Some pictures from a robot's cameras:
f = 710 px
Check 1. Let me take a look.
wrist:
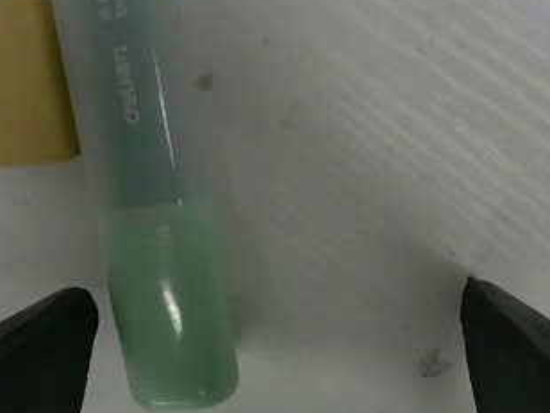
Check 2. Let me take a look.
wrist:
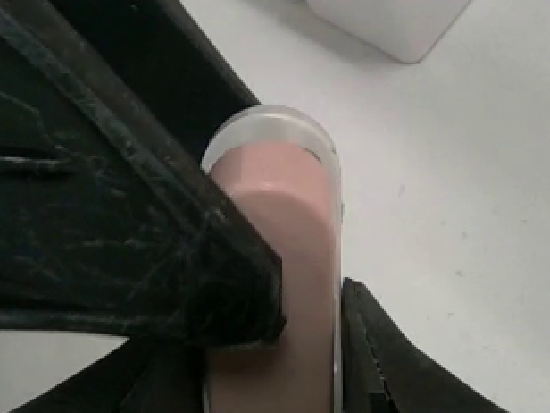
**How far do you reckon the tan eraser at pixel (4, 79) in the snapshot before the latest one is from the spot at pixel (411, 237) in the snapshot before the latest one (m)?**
Roughly 0.086 m.

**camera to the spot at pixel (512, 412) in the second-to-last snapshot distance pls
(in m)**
0.112 m from the camera.

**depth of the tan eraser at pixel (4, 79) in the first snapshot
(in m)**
0.137 m from the camera.

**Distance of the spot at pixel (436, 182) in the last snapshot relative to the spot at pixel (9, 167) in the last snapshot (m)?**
Approximately 0.293 m.

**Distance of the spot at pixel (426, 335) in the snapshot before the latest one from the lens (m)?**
Approximately 0.153 m.

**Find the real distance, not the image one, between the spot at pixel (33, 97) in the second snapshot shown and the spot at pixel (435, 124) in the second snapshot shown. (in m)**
Estimated: 0.309 m.

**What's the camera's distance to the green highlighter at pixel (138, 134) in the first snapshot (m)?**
I'd estimate 0.139 m.

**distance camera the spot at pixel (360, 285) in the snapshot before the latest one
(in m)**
Maybe 0.151 m.

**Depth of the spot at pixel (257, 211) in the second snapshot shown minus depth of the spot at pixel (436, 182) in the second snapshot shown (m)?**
Looks like -0.256 m.

